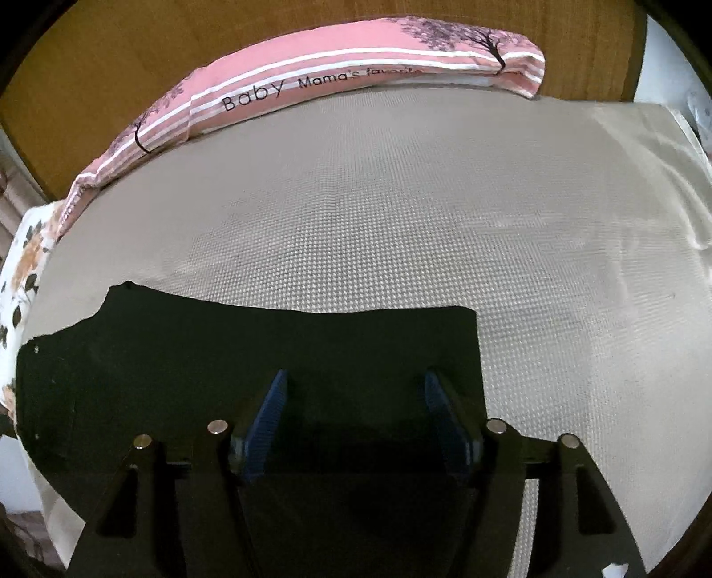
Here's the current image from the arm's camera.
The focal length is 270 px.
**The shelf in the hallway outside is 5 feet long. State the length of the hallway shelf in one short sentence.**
The hallway shelf is 5 feet long.

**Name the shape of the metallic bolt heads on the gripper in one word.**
Round

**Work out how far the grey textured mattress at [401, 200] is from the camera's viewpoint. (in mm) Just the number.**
193

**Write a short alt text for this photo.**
A robot gripper hovers over a black cloth on a grey textured surface, with a rolled pink striped fabric along the far edge.

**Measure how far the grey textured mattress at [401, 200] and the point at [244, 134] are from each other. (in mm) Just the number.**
257

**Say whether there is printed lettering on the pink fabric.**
Yes, there is.

